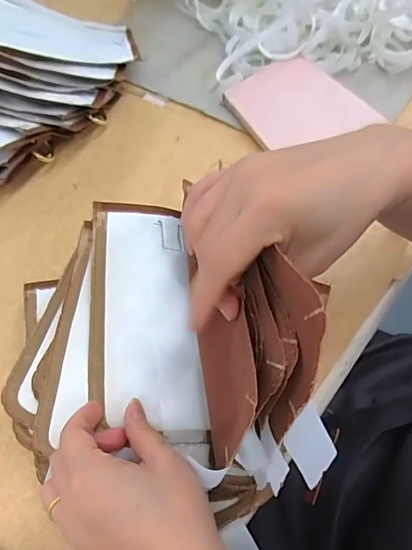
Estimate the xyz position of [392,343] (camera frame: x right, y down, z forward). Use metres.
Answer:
(0.206, 0.081, 0.521)

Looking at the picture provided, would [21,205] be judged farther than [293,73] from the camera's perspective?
No

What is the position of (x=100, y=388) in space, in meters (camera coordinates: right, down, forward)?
(-0.076, 0.081, 0.303)

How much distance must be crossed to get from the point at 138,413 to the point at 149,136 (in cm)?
33.1

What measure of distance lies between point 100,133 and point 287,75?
20.6 cm

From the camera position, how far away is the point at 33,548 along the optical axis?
0.277 meters

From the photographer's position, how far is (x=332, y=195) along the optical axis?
24.3cm

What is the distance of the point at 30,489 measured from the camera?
30.1 centimetres

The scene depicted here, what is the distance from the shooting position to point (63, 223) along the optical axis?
44.6 centimetres

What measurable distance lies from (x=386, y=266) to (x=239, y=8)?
363 millimetres

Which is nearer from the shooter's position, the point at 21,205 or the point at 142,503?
the point at 142,503

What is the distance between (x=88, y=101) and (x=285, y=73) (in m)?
0.211

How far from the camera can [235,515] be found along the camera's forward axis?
0.295 meters

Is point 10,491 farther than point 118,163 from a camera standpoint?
No

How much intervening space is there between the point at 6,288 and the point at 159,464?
245 mm

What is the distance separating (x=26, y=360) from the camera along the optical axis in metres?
0.314

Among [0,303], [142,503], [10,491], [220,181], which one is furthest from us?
[0,303]

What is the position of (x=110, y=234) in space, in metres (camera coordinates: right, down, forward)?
(-0.075, -0.029, 0.348)

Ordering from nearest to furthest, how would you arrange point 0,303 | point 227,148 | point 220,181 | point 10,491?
point 220,181 < point 10,491 < point 0,303 < point 227,148

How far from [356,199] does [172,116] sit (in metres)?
0.331

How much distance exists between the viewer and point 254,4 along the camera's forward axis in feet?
1.922

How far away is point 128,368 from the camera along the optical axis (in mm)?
313

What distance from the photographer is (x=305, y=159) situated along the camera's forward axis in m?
0.251
